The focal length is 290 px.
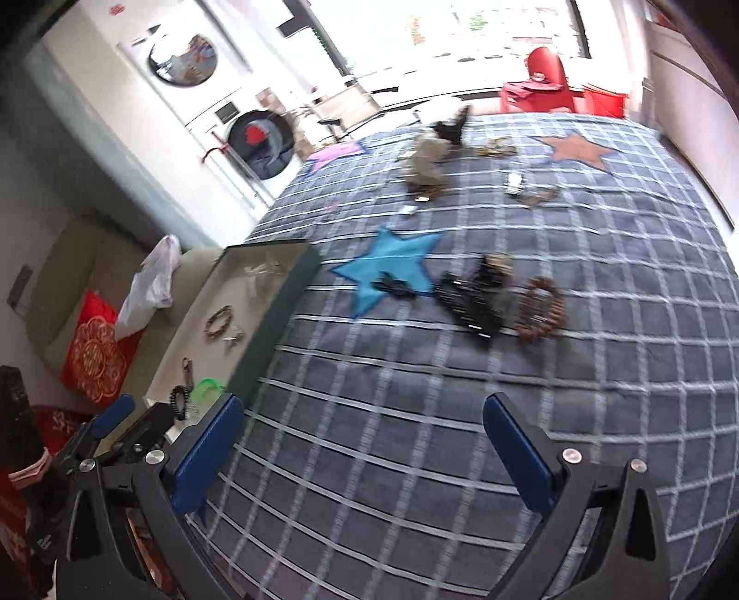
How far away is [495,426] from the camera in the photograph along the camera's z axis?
3.59 inches

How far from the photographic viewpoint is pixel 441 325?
231 millimetres

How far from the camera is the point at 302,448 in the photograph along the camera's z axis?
0.224 meters

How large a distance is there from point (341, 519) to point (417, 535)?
0.197ft

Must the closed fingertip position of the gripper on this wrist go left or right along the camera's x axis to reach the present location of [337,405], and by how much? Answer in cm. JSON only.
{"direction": "left", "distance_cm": 2.1}

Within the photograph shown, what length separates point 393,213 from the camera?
0.342m

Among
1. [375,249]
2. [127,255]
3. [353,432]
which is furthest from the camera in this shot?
[127,255]

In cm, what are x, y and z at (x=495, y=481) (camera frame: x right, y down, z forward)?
(8.8, 11.0, 14.9)

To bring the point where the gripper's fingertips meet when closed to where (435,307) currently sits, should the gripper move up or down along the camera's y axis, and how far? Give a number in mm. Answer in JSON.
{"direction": "up", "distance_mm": 43}

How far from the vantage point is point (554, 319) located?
0.565 feet

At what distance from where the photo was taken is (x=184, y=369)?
35.7 centimetres

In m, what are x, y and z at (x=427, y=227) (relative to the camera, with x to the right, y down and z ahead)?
(0.074, -0.099, 0.302)

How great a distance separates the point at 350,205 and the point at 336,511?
15.05 inches

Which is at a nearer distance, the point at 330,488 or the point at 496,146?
the point at 330,488

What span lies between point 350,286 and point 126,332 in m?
0.868

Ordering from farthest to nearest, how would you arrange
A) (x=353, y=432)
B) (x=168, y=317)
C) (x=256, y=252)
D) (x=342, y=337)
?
(x=168, y=317) > (x=256, y=252) > (x=342, y=337) > (x=353, y=432)

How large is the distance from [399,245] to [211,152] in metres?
1.262

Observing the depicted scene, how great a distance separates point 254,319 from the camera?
34.3 cm

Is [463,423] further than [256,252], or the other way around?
[256,252]

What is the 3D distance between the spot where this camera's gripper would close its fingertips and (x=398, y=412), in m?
0.092

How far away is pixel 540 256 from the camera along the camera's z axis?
0.221m

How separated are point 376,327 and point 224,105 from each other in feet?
6.151

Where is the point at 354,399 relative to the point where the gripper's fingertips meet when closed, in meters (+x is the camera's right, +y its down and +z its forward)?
(-0.007, 0.034, 0.101)

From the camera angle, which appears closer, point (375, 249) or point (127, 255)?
point (375, 249)

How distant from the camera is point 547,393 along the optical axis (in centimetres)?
16.3

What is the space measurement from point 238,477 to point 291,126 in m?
1.988

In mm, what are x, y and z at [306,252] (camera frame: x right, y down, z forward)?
(-64, -74, 324)
